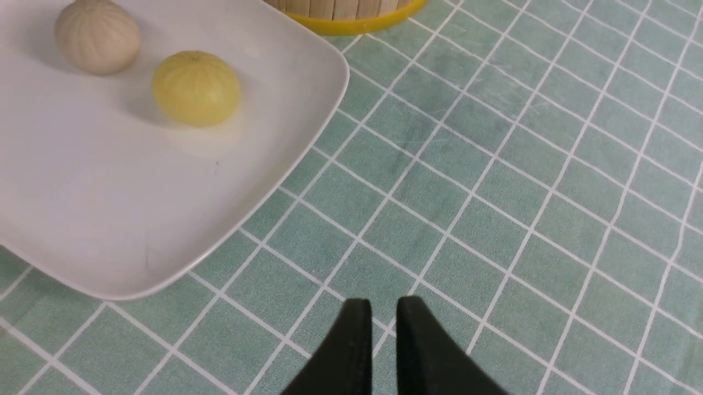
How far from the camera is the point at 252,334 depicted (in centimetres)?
29.8

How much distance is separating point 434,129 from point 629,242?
0.162 m

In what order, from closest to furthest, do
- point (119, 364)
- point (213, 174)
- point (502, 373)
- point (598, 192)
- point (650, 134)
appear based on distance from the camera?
point (119, 364)
point (502, 373)
point (213, 174)
point (598, 192)
point (650, 134)

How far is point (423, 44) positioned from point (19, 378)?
0.367m

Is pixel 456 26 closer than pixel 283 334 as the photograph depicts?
No

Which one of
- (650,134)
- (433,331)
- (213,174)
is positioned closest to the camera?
(433,331)

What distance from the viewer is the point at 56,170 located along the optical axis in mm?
322

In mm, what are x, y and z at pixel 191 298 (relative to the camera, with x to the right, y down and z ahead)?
(-103, 56, 303)

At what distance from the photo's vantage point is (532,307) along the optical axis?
1.076ft

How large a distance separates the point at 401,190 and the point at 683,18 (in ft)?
1.164

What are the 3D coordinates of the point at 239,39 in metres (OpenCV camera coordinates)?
(-0.095, -0.130, 0.387)

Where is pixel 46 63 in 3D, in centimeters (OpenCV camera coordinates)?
(-22.4, -10.2, 35.5)

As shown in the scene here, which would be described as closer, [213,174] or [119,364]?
[119,364]

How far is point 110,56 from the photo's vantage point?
338 millimetres

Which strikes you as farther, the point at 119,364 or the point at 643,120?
the point at 643,120

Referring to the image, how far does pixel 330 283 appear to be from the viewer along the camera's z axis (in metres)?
0.318

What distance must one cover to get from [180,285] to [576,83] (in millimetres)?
353

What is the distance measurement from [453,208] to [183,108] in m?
0.194

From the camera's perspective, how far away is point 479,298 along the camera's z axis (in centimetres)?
32.6

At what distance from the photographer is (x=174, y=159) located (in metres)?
0.335

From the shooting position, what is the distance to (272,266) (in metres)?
0.319

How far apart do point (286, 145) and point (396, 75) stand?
117 millimetres

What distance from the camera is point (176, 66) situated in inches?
12.60
